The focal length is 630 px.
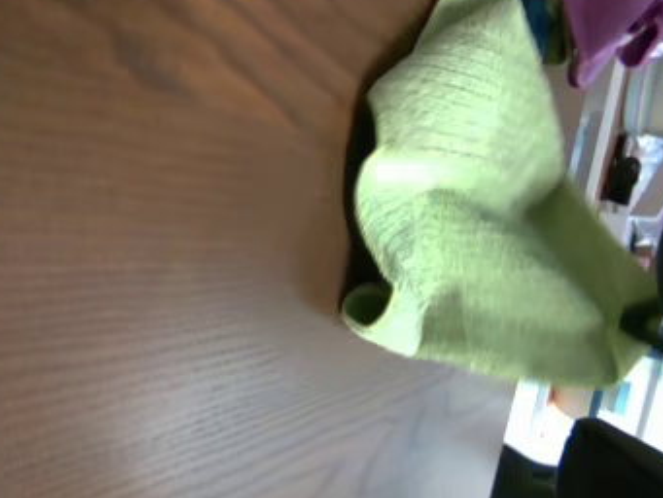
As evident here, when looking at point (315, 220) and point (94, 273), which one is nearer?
point (94, 273)

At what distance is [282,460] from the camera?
12.45 inches

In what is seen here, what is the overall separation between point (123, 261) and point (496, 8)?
10.92 inches

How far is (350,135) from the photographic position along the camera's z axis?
11.80 inches

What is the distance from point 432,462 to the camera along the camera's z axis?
60.0cm

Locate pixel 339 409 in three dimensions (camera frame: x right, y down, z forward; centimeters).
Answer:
(0.3, 9.2, 36.7)

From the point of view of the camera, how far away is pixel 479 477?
853mm

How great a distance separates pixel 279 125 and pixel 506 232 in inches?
8.47

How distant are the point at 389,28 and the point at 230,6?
5.05 inches

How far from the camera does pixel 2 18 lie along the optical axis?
13.2cm

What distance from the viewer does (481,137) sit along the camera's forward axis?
36.3 centimetres

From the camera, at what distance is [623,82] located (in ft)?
4.050

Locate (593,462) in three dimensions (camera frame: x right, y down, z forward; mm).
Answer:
(36, 29, 92)

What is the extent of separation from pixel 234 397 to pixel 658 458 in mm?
198

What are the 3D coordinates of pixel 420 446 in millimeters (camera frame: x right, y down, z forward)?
(73, 166, 550)

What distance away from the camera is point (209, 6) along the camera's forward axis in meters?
0.192

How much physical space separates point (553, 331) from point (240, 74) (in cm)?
28.8

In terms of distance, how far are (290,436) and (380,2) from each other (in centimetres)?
21.4

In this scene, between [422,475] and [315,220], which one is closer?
[315,220]

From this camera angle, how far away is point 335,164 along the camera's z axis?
0.292 meters

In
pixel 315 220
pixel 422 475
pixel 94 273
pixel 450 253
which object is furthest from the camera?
pixel 422 475

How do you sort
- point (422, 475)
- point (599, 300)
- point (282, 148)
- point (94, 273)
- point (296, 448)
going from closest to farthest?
1. point (94, 273)
2. point (282, 148)
3. point (296, 448)
4. point (599, 300)
5. point (422, 475)

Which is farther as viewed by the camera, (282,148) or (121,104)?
(282,148)
